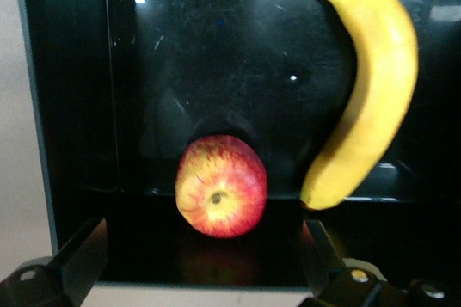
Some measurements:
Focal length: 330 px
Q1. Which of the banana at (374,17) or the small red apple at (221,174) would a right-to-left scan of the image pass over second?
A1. the small red apple

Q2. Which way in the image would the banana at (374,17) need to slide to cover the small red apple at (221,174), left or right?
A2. left

